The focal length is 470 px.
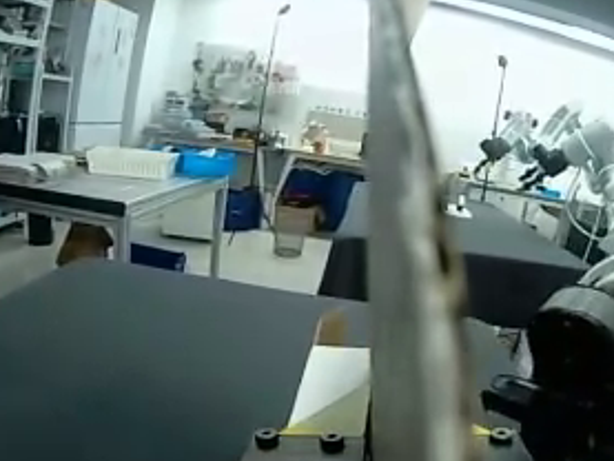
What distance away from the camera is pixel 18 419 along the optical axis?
0.328 metres

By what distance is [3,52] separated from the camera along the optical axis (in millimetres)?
2677

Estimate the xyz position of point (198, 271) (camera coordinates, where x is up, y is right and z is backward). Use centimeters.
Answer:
(-26.9, -72.3, -303.6)

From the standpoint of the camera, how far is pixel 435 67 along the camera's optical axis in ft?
14.368

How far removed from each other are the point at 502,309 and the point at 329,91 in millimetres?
3787

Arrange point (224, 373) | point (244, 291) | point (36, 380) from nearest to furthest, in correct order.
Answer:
point (36, 380), point (224, 373), point (244, 291)

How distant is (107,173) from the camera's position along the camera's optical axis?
1.682 meters

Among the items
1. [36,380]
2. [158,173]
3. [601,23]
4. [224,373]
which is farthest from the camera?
[601,23]

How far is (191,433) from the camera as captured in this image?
36.8cm

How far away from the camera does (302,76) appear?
4.557 meters

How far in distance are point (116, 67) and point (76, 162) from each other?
2.556 metres

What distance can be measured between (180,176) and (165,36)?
10.416 feet

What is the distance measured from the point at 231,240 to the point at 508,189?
2331 millimetres

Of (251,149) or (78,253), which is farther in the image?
(251,149)

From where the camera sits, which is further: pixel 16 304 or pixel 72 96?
pixel 72 96

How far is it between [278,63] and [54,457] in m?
4.656

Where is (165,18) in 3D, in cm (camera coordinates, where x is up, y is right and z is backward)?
(209.4, -149.3, -421.8)

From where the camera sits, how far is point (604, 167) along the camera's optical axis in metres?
1.206

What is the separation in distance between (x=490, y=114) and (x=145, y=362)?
4.595 m

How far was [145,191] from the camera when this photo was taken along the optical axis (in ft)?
4.811

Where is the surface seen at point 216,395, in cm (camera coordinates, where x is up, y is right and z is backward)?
(-15.9, -9.2, -43.1)

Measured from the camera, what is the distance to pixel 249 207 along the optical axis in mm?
4100

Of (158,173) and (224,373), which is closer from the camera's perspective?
(224,373)
